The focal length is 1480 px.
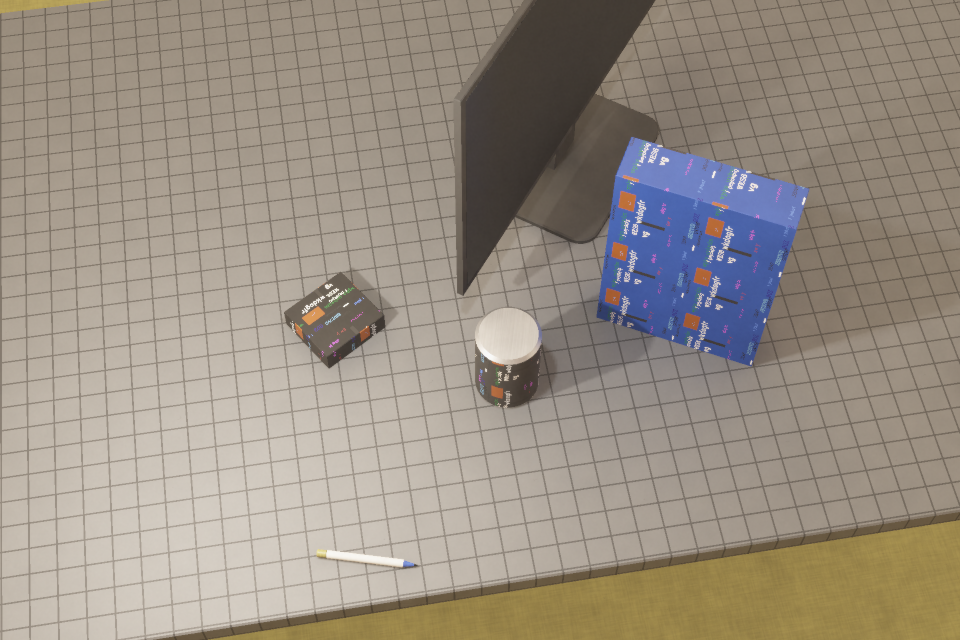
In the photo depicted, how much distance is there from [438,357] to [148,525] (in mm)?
381

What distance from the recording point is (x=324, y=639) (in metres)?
2.296

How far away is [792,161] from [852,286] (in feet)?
0.640

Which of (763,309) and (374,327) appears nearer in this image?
(763,309)

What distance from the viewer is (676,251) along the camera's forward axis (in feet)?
5.215

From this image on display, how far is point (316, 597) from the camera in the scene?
158.1 cm

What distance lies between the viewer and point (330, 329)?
5.636ft

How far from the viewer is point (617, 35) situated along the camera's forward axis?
181.9 centimetres

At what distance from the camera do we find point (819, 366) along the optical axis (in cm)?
172.8

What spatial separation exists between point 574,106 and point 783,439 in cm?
46.7

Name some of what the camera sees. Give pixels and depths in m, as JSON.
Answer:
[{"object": "box", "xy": [335, 319], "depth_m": 1.725}, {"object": "pen", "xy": [363, 558], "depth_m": 1.595}]

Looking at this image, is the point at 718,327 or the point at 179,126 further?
the point at 179,126

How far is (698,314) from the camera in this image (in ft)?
5.497

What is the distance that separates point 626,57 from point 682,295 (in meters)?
0.451

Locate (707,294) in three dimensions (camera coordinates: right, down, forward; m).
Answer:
(0.252, -0.028, 1.636)

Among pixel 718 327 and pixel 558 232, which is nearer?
pixel 718 327

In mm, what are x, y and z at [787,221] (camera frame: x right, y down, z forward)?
(310, -99, 1488)

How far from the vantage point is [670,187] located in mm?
1509
